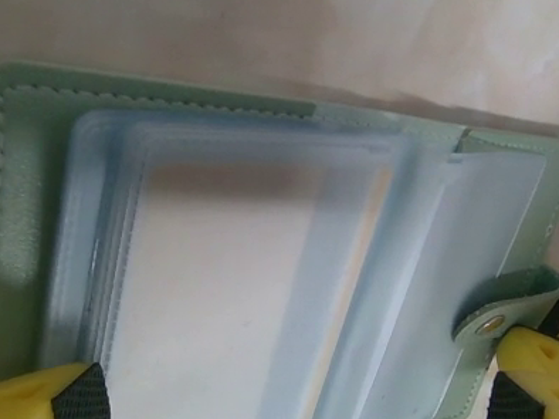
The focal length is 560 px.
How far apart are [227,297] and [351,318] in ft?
0.13

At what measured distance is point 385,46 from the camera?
0.11 m

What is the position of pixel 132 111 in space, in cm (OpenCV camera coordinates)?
(-2.3, -1.6, 8.8)

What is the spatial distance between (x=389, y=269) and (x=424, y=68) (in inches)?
1.85

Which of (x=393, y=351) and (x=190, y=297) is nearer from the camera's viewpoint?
(x=190, y=297)

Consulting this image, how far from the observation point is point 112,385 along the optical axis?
0.10 metres

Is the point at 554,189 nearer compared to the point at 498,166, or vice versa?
the point at 498,166

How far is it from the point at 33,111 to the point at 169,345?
4.9cm

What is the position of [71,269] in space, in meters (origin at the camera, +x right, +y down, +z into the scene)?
(-0.034, 0.010, 0.092)

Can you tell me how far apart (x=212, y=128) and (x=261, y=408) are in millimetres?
69

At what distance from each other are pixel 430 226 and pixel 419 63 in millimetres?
39

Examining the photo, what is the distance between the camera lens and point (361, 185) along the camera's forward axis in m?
0.12

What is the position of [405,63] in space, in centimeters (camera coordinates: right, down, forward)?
(2.7, -3.1, 11.8)

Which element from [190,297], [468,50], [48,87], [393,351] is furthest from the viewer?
[393,351]

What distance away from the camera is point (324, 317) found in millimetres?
127

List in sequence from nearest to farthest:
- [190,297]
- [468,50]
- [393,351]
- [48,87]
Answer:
1. [48,87]
2. [190,297]
3. [468,50]
4. [393,351]

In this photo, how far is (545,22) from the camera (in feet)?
0.45

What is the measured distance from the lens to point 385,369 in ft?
0.49

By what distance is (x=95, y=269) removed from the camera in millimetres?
93

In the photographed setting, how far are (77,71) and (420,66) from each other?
7.3cm

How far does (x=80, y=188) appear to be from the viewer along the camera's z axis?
0.09m

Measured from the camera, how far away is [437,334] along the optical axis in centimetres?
15.9

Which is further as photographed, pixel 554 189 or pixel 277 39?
pixel 554 189
